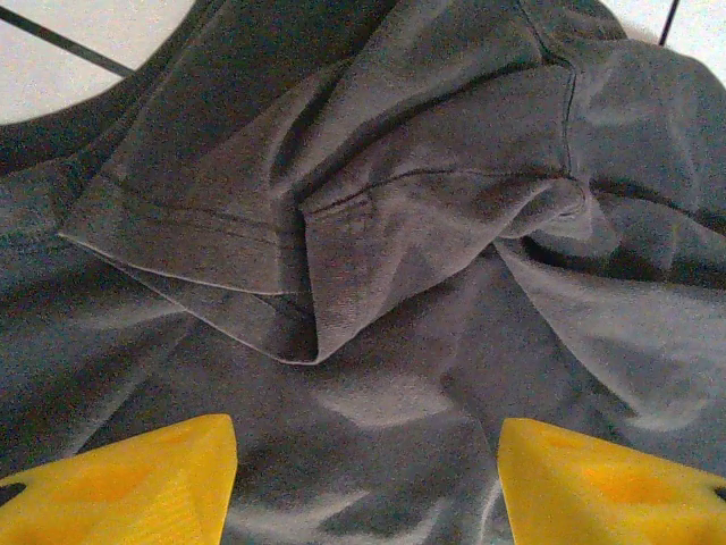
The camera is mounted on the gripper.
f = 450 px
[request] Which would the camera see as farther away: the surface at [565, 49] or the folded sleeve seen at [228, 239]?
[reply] The surface at [565, 49] lies farther out.
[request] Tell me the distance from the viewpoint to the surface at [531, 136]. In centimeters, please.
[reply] Estimated at 18.2 centimeters.
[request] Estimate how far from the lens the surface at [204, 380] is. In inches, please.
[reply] Somewhere near 6.6 inches.
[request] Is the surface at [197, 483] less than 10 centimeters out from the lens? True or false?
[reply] True.
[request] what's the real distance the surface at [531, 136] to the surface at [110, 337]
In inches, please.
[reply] Approximately 7.0 inches.
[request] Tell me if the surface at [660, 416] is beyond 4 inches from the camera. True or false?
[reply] True.
